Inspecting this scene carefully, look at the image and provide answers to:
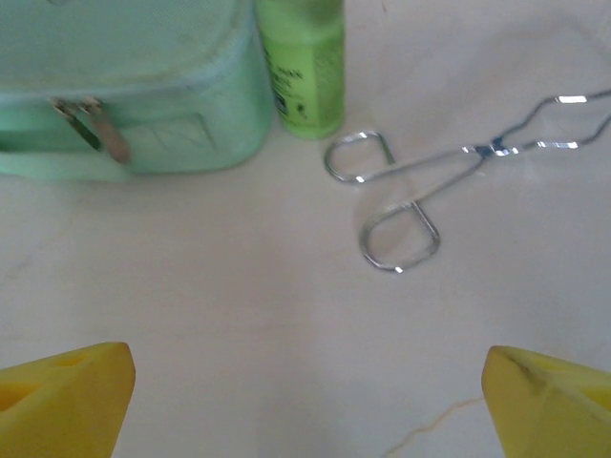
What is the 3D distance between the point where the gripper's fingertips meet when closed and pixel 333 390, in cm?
12.4

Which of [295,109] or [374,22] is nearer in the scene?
[295,109]

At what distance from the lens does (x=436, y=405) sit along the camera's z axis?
0.644 feet

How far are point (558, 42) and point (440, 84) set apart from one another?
0.10 metres

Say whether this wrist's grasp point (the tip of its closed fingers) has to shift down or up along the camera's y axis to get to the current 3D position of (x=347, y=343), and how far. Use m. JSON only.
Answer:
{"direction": "down", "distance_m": 0.032}

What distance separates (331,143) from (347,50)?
0.322 ft

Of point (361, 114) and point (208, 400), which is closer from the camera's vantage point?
point (208, 400)

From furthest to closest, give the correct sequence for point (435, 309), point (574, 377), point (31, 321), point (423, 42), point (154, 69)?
point (423, 42)
point (31, 321)
point (435, 309)
point (154, 69)
point (574, 377)

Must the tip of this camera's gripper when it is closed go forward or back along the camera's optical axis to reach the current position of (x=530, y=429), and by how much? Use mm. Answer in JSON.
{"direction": "back", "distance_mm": 17}

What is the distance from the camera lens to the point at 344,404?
0.661ft

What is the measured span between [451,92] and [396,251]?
137 millimetres

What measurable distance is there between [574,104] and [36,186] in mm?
401

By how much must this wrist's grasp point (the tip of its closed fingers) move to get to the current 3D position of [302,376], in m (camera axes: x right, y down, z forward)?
(-0.002, 0.049, 0.115)

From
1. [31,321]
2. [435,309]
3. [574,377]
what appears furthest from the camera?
[31,321]

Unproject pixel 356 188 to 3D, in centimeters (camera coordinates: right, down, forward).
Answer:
(3.6, -2.8, 25.5)

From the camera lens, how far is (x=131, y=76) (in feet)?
0.64

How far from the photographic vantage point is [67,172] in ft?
0.78

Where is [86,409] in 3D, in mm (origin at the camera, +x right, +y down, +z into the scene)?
(-44, 37, 76)

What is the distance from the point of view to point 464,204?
0.794 feet

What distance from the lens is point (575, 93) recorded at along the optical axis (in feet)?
0.88

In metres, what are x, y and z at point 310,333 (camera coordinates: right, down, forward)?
(0.004, 0.061, 0.219)

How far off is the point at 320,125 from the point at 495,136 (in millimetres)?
122

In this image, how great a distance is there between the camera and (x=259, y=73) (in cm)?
23.6

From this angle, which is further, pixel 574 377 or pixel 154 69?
pixel 154 69

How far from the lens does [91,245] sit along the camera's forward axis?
25.9 cm

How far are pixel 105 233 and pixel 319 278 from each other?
0.15m

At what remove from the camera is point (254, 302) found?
23.0 cm
